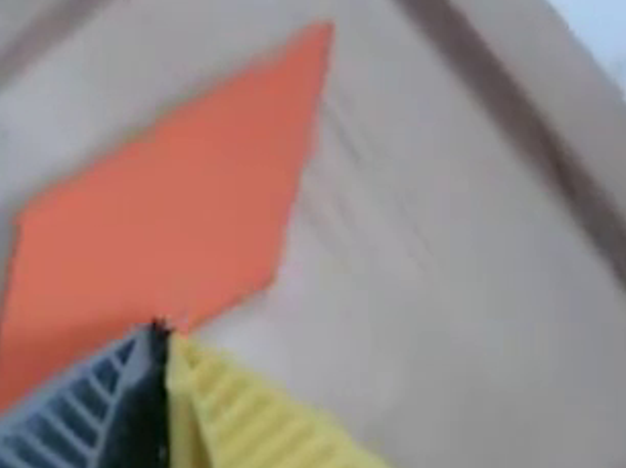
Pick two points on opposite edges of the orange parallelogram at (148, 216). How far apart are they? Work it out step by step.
Actual size: about 2.8 cm
Edge pixels: (109, 152), (211, 317)
Apparent size = sqrt((211 - 109)^2 + (317 - 152)^2) = 194 px
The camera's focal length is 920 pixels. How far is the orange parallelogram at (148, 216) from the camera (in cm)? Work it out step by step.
Depth = focal length * actual size / apparent size = 920 * 2.8 / 194 = 13.3 cm
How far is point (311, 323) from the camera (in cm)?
13.4
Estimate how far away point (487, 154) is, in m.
0.130
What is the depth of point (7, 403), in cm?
13.3
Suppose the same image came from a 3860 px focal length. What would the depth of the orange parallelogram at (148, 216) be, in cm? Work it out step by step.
Depth = focal length * actual size / apparent size = 3860 * 2.8 / 194 = 55.7 cm
